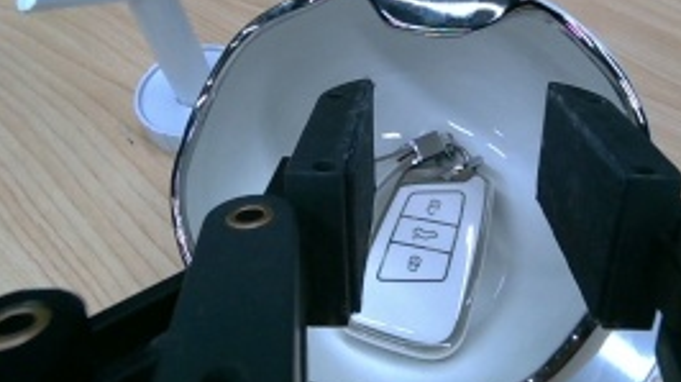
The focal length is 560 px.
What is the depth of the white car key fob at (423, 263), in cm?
19.2
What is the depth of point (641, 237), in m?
0.077
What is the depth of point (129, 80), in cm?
29.1
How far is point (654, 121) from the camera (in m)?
0.267
